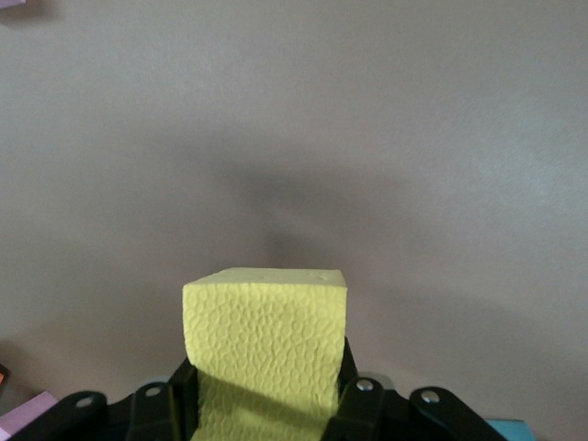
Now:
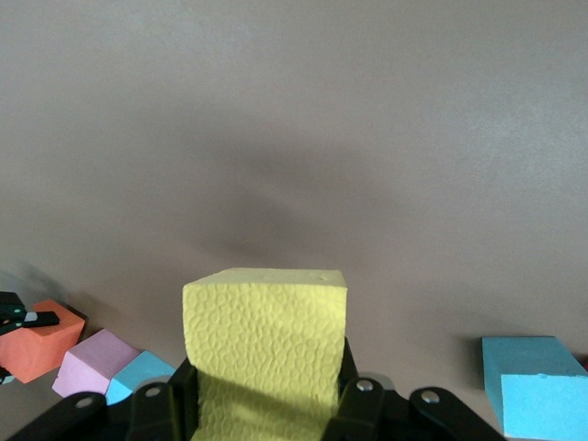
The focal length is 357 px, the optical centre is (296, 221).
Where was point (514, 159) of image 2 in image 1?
[463, 218]
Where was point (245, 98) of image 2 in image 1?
[180, 152]
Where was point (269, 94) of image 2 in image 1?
[204, 147]
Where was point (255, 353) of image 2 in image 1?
moved
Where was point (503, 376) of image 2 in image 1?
out of view
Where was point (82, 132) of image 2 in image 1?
[23, 186]
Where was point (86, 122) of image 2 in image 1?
[28, 176]
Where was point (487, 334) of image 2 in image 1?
hidden
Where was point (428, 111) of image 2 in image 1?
[367, 166]
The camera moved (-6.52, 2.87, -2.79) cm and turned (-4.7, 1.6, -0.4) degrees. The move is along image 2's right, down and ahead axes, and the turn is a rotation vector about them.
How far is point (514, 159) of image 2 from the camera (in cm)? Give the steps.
Same point in image 1: (463, 218)
Lens distortion: small
Corrected for the turn = (463, 218) rotated by (4.7, -1.6, 0.4) degrees = (452, 190)
Disparity in x = 452 - 514 = -62 px
Pixels from centre = 452 - 296 = 156 px
Depth = (focal length * move right - pixels from centre * move ahead) / disparity = (357 * (-6.52) - 156 * (-2.79)) / (-62) = (-2327.64 - (-435.24)) / (-62) = -1892.4 / (-62) = 30.5 cm
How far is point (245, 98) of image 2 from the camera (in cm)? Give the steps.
Same point in image 1: (180, 152)
Lens distortion: small
Corrected for the turn = (180, 152) rotated by (4.7, -1.6, 0.4) degrees = (167, 119)
Disparity in x = 167 - 245 = -78 px
Pixels from centre = 167 - 296 = -129 px
Depth = (focal length * move right - pixels from centre * move ahead) / disparity = (357 * (-6.52) - (-129) * (-2.79)) / (-78) = (-2327.64 - 359.91) / (-78) = -2687.55 / (-78) = 34.5 cm
